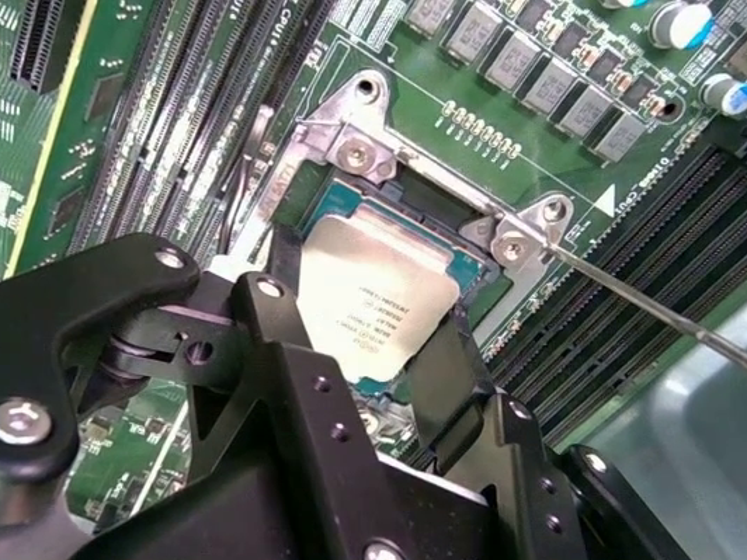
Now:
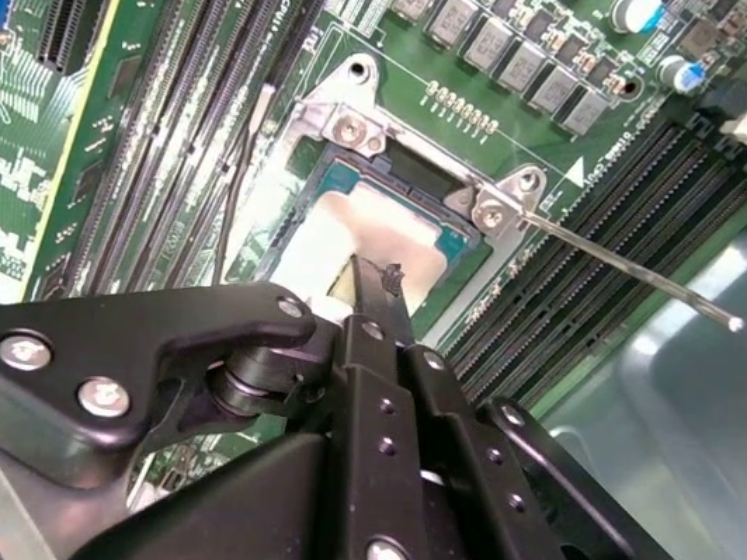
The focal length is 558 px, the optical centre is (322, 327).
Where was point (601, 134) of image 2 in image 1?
[636, 159]
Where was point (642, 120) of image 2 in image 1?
[681, 144]
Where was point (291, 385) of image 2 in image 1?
moved
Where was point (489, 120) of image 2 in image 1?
[511, 143]
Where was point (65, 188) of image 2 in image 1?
[39, 218]
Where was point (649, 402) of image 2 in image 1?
[683, 450]
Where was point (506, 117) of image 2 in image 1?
[530, 140]
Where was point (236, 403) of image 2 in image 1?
moved
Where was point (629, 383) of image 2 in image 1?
[660, 426]
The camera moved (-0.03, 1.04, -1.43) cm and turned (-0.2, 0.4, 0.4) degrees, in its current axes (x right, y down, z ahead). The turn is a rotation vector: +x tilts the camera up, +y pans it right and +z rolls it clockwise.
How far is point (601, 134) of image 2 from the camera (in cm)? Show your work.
Match in image 1: (636, 159)
Lens distortion: small
Corrected for the turn = (636, 159) rotated by (0.2, -0.4, -0.4) degrees = (630, 155)
Shift in x = 630 − 601 = 29 px
Pixels from centre = 630 − 322 = 308 px
Depth = (focal length × move right − pixels from centre × move ahead) ÷ shift = (558 × (-0.03) − 308 × (-1.43)) ÷ 29 = (-16.74 − (-440.44)) ÷ 29 = 423.7 ÷ 29 = 14.6 cm
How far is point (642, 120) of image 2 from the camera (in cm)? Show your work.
Match in image 1: (681, 144)
Lens distortion: small
Corrected for the turn = (681, 144) rotated by (0.2, -0.4, -0.4) degrees = (675, 140)
Shift in x = 675 − 642 = 33 px
Pixels from centre = 675 − 322 = 353 px
Depth = (focal length × move right − pixels from centre × move ahead) ÷ shift = (558 × (-0.03) − 353 × (-1.43)) ÷ 33 = (-16.74 − (-504.79)) ÷ 33 = 488.05 ÷ 33 = 14.8 cm
